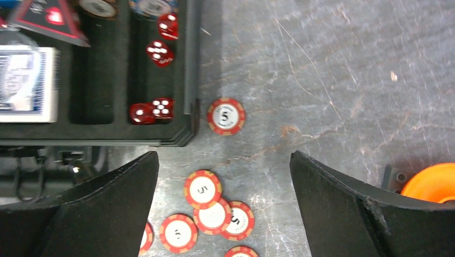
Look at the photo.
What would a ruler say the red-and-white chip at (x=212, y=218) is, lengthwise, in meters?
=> That's around 0.039 m.
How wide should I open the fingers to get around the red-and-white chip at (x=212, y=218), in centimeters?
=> Somewhere near 2.7 cm.
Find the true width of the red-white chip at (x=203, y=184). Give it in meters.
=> The red-white chip at (x=203, y=184): about 0.039 m.
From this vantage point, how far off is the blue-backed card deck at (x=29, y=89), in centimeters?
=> Estimated at 19.5 cm.
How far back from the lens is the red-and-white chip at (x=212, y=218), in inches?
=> It's about 9.3 in away.
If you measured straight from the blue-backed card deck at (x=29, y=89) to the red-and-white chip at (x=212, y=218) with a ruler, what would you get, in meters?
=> Straight line: 0.202 m.
